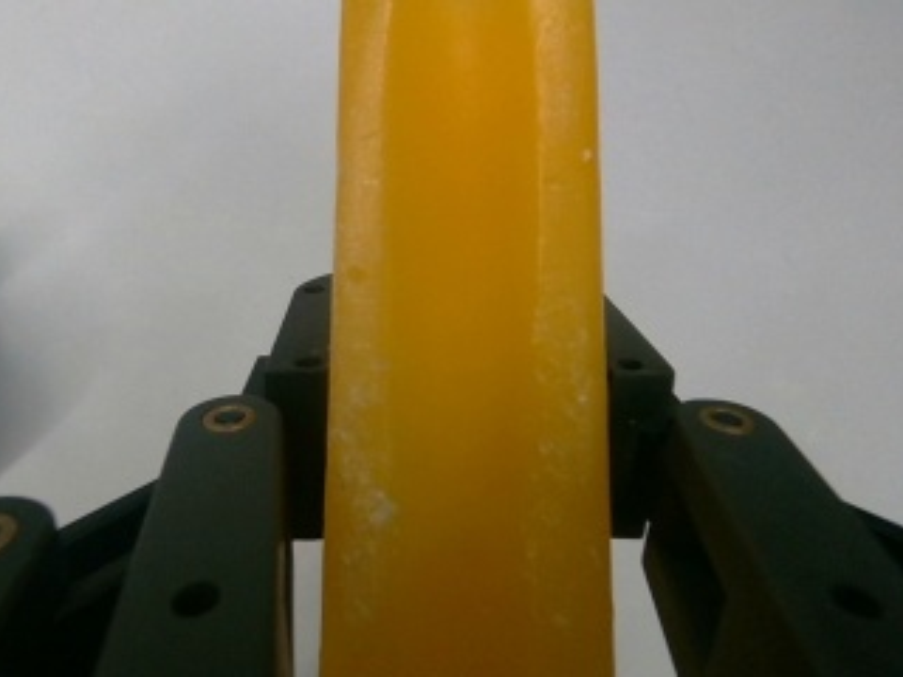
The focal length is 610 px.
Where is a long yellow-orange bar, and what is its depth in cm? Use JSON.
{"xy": [467, 554], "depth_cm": 7.0}
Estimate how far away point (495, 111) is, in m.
0.077
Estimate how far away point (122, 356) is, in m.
0.211
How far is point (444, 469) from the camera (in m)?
0.071
